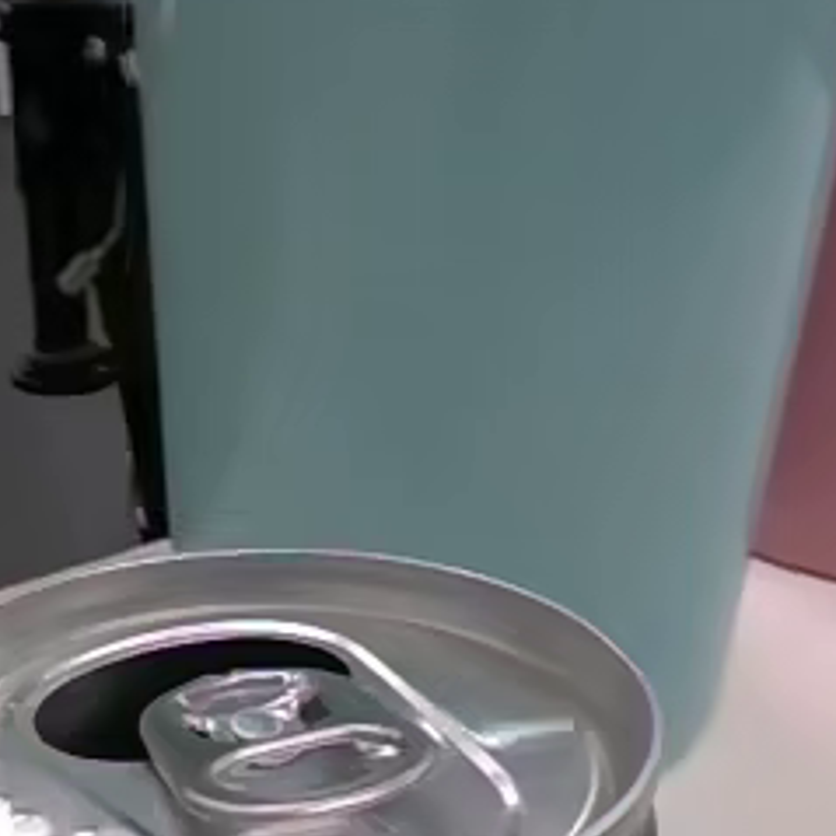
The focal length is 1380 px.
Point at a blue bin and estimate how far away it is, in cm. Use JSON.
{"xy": [505, 155], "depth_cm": 23.8}
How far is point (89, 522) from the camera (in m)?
2.258
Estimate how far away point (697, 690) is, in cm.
34.1
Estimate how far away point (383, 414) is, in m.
0.270
